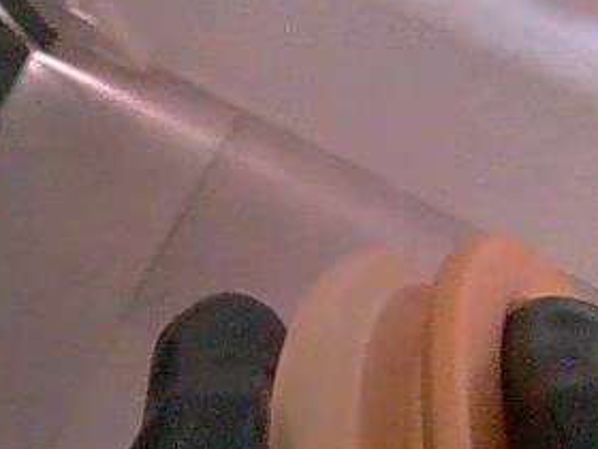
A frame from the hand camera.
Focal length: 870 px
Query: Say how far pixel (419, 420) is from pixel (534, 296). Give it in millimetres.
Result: ~32 mm
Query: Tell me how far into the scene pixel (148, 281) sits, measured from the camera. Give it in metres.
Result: Close to 0.70 m.
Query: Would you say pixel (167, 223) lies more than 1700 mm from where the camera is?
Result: No
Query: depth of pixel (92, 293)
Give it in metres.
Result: The depth is 0.70 m.
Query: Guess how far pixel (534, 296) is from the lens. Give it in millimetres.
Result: Its depth is about 102 mm.
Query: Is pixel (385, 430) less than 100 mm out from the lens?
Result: Yes
